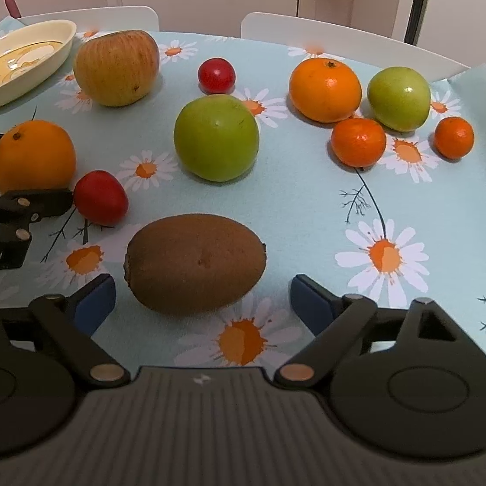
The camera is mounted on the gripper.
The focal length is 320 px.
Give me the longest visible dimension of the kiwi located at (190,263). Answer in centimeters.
~6.5 centimeters
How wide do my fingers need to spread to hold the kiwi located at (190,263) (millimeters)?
~46 millimeters
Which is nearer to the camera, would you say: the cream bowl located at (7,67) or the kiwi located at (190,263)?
The kiwi
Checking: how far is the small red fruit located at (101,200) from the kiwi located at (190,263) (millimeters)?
~74 millimeters
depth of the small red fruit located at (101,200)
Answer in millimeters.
~180 millimeters
